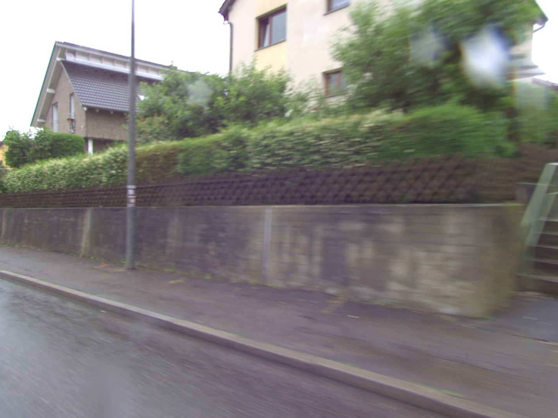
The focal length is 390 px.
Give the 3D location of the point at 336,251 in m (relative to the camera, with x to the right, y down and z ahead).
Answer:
(0.81, 0.60, 5.72)

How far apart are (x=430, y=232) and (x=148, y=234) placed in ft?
18.6

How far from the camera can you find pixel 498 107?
228 inches

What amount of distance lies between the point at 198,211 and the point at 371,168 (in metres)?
3.37

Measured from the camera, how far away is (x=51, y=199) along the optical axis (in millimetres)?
11211

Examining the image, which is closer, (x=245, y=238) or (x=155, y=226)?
(x=245, y=238)

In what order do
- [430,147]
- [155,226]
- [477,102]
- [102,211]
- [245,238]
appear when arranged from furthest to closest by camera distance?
[102,211]
[155,226]
[245,238]
[477,102]
[430,147]

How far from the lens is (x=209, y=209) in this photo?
733 cm

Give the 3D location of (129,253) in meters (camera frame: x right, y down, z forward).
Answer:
(-3.39, 0.98, 8.50)

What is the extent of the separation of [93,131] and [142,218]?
1462cm

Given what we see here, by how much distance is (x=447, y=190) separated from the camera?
5.07 m

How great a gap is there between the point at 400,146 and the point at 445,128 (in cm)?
57

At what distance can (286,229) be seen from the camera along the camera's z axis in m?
6.20

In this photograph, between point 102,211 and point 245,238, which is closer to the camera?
point 245,238

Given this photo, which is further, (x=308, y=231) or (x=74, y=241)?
(x=74, y=241)

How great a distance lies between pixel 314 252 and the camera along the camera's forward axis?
589cm

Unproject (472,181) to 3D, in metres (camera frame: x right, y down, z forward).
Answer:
(2.26, -0.32, 4.88)

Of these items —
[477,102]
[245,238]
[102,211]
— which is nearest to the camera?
[477,102]

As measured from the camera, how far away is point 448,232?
16.1 ft

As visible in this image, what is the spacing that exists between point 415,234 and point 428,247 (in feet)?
0.74

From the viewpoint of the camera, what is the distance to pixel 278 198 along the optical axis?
6.42 m

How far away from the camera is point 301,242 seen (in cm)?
602

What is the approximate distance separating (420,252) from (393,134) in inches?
62.9
